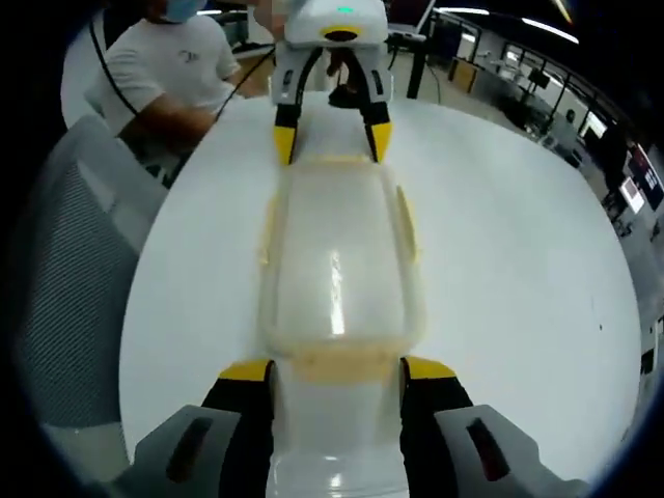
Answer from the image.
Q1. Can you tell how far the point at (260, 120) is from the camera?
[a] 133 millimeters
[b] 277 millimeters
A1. b

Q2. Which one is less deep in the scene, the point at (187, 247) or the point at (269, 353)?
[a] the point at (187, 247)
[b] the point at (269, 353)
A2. b

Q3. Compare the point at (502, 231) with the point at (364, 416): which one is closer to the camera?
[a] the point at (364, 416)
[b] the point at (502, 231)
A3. a

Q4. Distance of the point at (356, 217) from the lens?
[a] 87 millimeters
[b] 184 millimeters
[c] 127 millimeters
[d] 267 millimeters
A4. b

